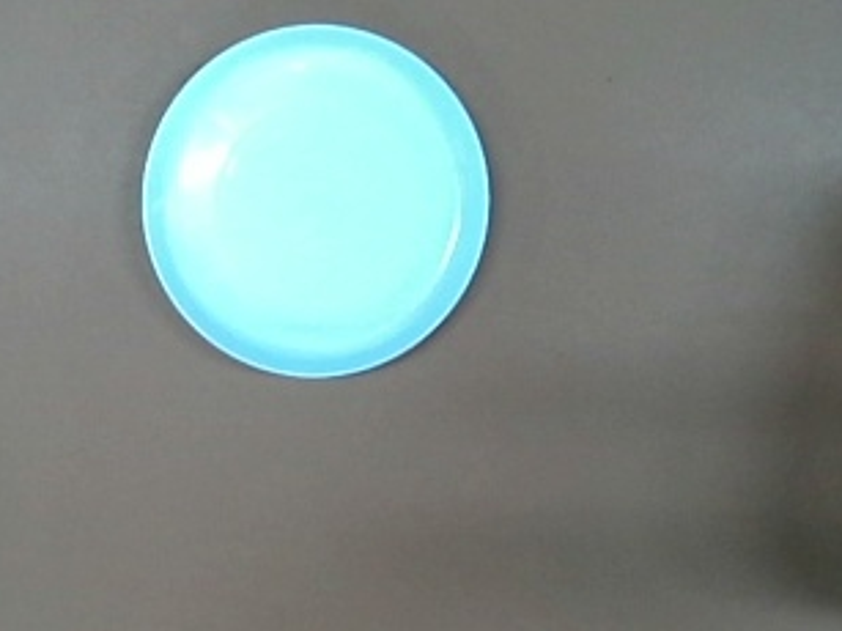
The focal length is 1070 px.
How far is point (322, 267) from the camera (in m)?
0.587
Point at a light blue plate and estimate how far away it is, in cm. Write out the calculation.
Pixel: (316, 182)
Edge pixels: (315, 26), (315, 377)
Apparent span = 377 - 26 = 351 px
Physical span ≈ 18.5 cm
Distance = focal length · physical span / apparent span = 1070 · 18.5 / 351 = 56.4 cm
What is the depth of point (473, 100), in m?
0.574
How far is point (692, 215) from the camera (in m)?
0.580
